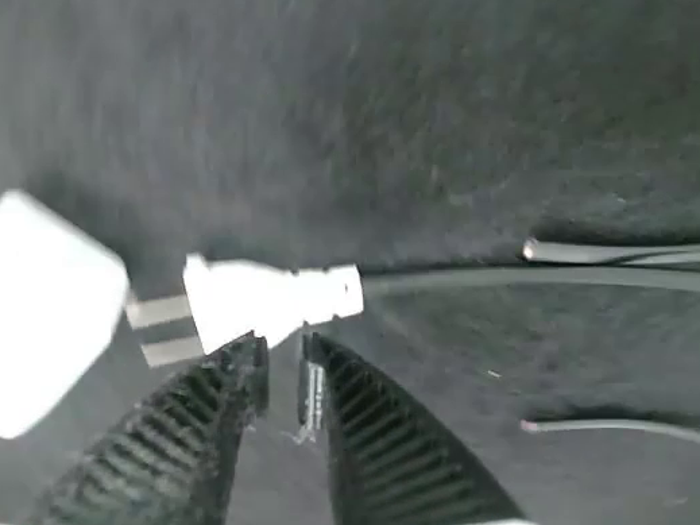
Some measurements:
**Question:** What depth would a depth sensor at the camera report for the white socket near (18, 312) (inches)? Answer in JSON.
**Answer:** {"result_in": 5.2}

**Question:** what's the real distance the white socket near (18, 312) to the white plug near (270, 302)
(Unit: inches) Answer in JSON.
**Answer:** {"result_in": 2.2}

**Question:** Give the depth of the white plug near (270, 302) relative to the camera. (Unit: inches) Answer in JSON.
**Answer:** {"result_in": 5.9}

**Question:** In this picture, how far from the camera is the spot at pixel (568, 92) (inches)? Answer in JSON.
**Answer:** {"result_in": 4.9}

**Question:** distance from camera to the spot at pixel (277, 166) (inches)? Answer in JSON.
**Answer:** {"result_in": 5.1}

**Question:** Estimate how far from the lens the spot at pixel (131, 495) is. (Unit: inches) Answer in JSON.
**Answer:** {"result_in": 3.3}

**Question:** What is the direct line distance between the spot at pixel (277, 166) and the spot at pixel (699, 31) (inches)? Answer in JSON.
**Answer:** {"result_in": 3.3}

